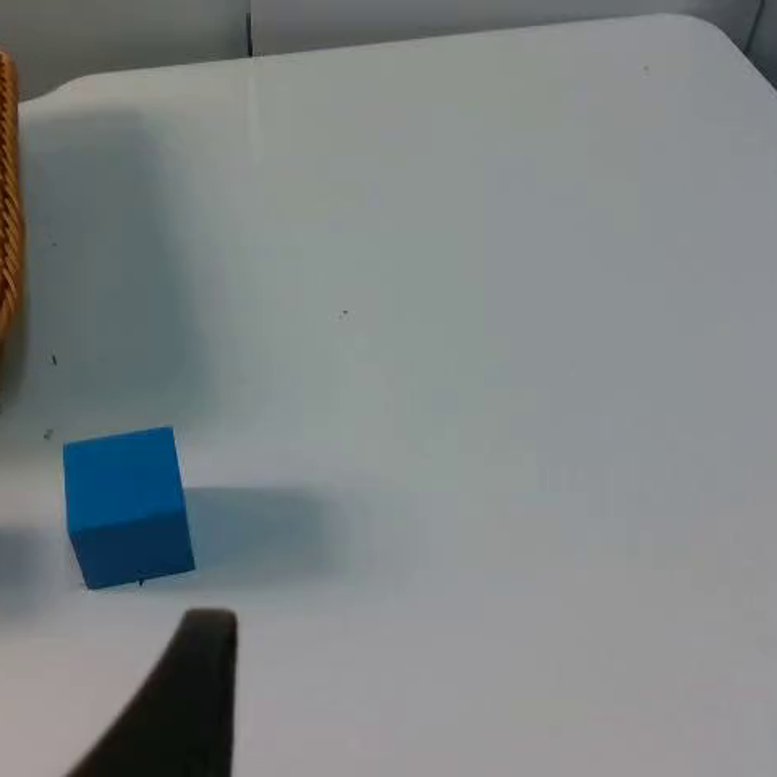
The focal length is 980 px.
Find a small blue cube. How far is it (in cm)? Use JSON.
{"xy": [128, 504], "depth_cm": 42.1}
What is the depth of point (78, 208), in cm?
63.8
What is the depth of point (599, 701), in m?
0.408
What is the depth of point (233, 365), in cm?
54.2
